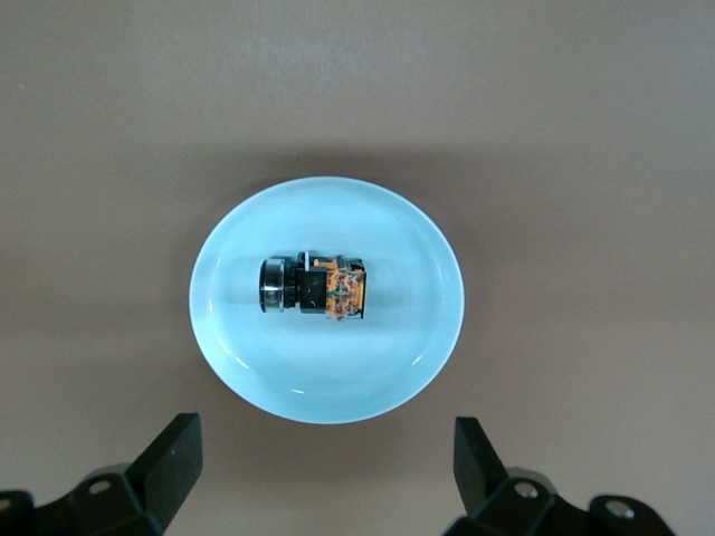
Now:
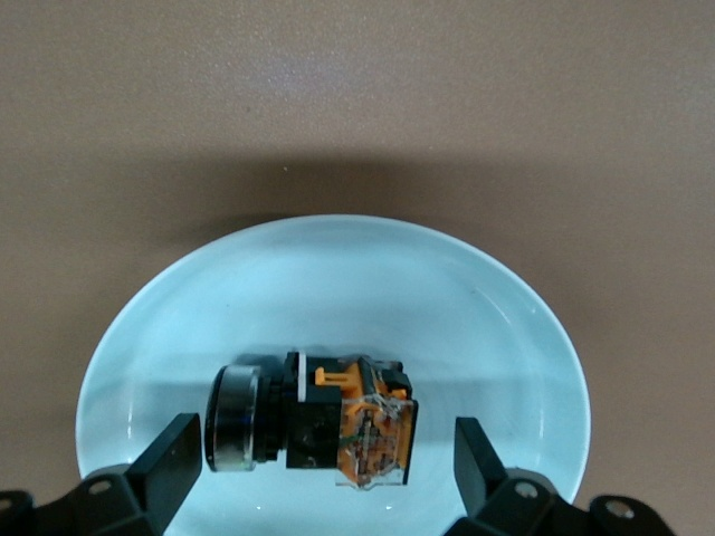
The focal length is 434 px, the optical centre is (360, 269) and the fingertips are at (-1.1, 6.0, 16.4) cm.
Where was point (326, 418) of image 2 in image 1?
[319, 280]
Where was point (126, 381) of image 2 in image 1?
[213, 271]
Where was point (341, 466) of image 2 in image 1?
[328, 307]
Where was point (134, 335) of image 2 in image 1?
[217, 247]
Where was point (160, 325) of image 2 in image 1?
[231, 240]
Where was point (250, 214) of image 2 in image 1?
[278, 178]
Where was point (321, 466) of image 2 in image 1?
[318, 306]
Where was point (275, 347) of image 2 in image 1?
[292, 251]
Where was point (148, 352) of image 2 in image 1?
[224, 255]
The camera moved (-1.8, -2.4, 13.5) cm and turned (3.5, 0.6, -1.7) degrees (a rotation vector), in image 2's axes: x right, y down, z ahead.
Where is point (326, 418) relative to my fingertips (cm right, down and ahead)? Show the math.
Match in image 1: (319, 280)
Lens distortion: small
With the camera's turn undone = (319, 280) rotated by (-3.5, -0.6, 1.7) degrees = (314, 305)
Parallax in y = 305 − 418 = -113 px
Pixels from centre = 305 − 269 = 36 px
Depth = (focal length × move down − pixels from centre × move ahead) / parallax = (434 × (-2.4) − 36 × 13.5) / (-113) = (-1041.6 − 486) / (-113) = -1527.6 / (-113) = 13.5 cm
Right of the camera = (x − centre x) × depth / focal length = (326 − 360) × 13.5 / 434 = -1.1 cm
Down from the camera = (y − centre y) × depth / focal length = (418 − 269) × 13.5 / 434 = 4.6 cm
From the fingertips = (right, down, depth) − fingertips = (-1.1, 4.6, 13.5) − (-1.1, 6.0, 16.4) = (0.0, -1.4, -2.9) cm
Would closing now pinch that exact spot? maybe
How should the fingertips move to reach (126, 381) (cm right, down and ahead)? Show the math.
Match in image 1: (213, 271)
Lens distortion: small
With the camera's turn undone = (213, 271) rotated by (-3.5, -0.6, 1.7) degrees = (207, 293)
Parallax in y = 293 − 381 = -88 px
Pixels from centre = 293 − 269 = 24 px
Depth = (focal length × move down − pixels from centre × move ahead) / parallax = (434 × (-2.4) − 24 × 13.5) / (-88) = (-1041.6 − 324) / (-88) = -1365.6 / (-88) = 15.5 cm
Right of the camera = (x − centre x) × depth / focal length = (126 − 360) × 15.5 / 434 = -8.4 cm
Down from the camera = (y − centre y) × depth / focal length = (381 − 269) × 15.5 / 434 = 4.0 cm
From the fingertips = (right, down, depth) − fingertips = (-8.4, 4.0, 15.5) − (-1.1, 6.0, 16.4) = (-7.3, -2.0, -0.9) cm
Would closing now pinch that exact spot? no
